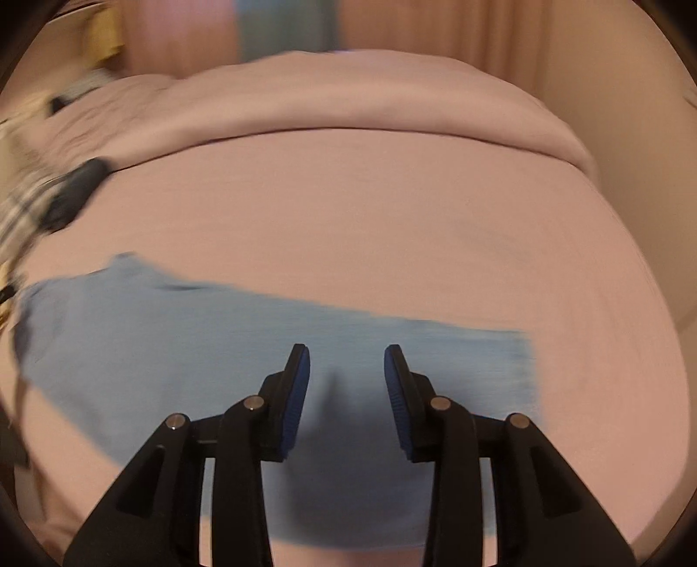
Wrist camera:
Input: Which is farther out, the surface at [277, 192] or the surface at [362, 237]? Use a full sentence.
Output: Comparing the surface at [277, 192] with the surface at [362, 237], the object at greater depth is the surface at [277, 192].
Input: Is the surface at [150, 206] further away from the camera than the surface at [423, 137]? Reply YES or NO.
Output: NO
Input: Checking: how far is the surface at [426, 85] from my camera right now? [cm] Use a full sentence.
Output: The scene depth at the surface at [426, 85] is 39.6 cm.
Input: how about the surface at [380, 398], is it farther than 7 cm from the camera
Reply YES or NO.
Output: YES
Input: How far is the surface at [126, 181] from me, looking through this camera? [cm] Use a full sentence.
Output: The camera's distance to the surface at [126, 181] comes out to 39.1 cm.
